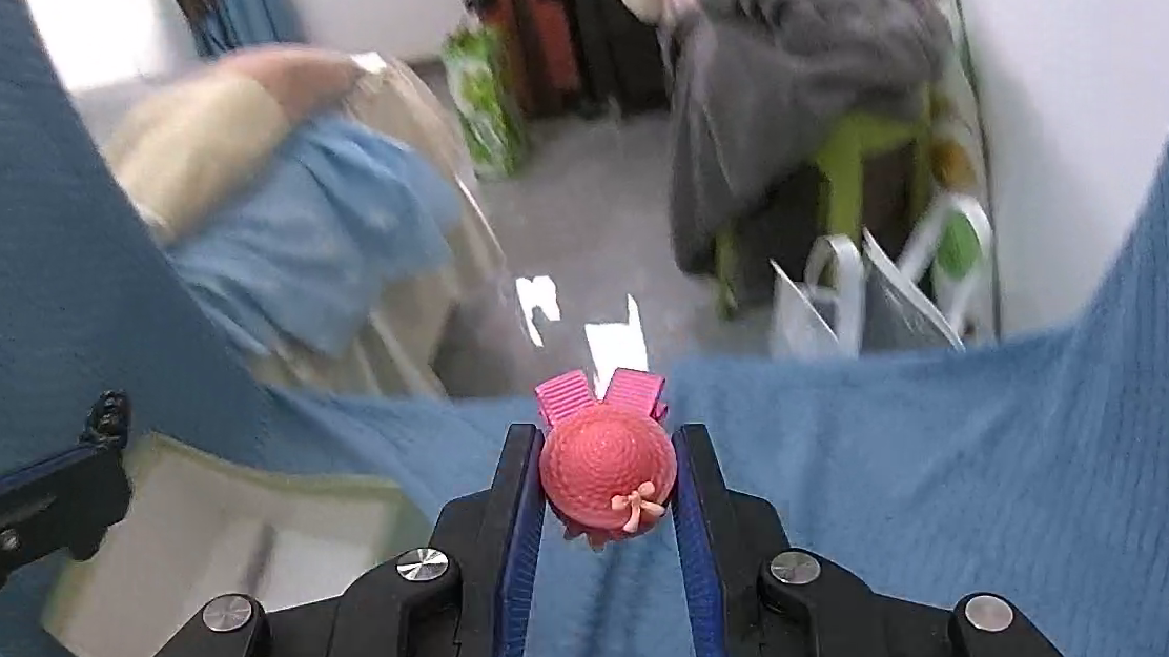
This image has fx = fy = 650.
How wide must the gripper open to fit around the pink hat-shaped hair clip @ x=607, y=459?
[a] 2.4 centimetres
[b] 3.7 centimetres
=> a
Estimate depth: the pink hat-shaped hair clip @ x=607, y=459.
[a] 25.0 centimetres
[b] 16.5 centimetres
[c] 10.9 centimetres
=> c
